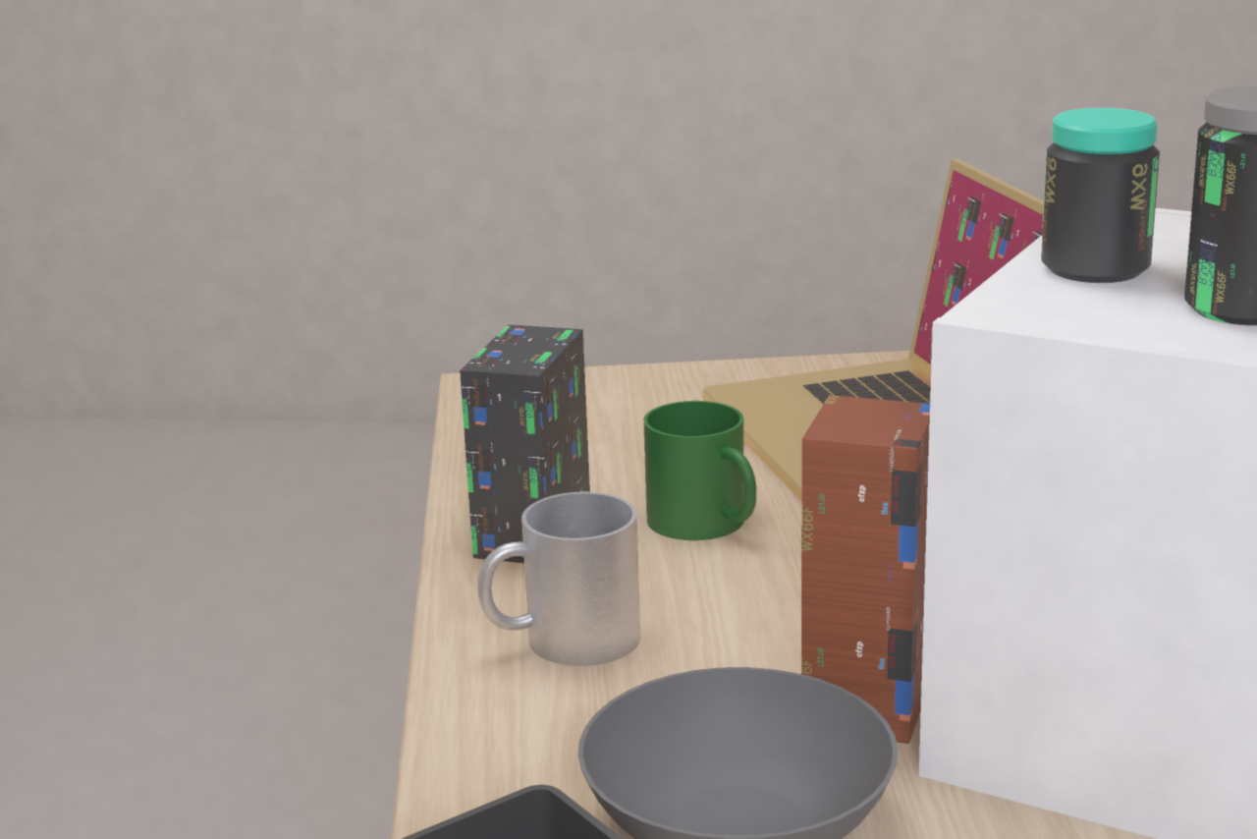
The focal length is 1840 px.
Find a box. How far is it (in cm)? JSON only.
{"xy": [522, 428], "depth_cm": 141.7}
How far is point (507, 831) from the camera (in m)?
1.042
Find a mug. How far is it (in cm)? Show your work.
Position in the image: (574, 579)
Opposite edges: (555, 496), (561, 664)
Size in pixels = sqrt((561 - 555)**2 + (664 - 496)**2) = 168 px
Actual size ~ 12.3 cm
Depth = focal length * actual size / size in pixels = 1840 * 12.3 / 168 = 134.7 cm
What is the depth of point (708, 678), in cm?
117.8
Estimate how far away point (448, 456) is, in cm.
167.3
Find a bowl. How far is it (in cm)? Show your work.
Position in the image: (737, 756)
Opposite edges: (578, 753), (897, 753)
Size in pixels = 897 - 578 = 319 px
Actual size ~ 18.9 cm
Depth = focal length * actual size / size in pixels = 1840 * 18.9 / 319 = 109.0 cm
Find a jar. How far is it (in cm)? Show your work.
Position in the image: (1100, 195)
Opposite edges: (1096, 281), (1105, 108)
Size in pixels = sqrt((1105 - 1096)**2 + (281 - 108)**2) = 173 px
Actual size ~ 10.4 cm
Depth = focal length * actual size / size in pixels = 1840 * 10.4 / 173 = 110.6 cm
